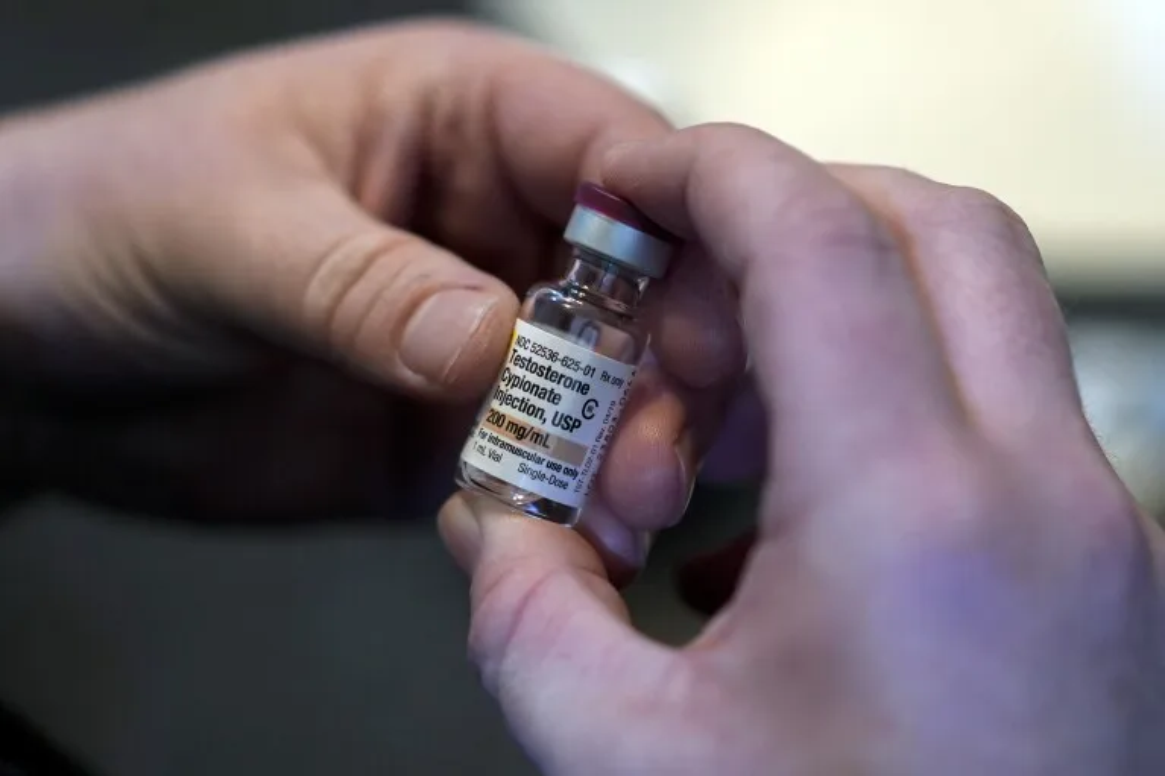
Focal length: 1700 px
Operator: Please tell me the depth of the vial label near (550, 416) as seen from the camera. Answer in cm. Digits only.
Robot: 19.6
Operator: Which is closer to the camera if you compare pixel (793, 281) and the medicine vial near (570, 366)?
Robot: pixel (793, 281)
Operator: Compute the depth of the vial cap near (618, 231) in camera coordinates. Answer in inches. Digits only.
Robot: 7.8
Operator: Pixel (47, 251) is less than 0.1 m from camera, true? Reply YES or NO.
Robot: NO
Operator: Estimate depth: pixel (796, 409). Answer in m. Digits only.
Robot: 0.165
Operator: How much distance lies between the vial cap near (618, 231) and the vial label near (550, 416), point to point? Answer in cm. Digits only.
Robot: 2.3
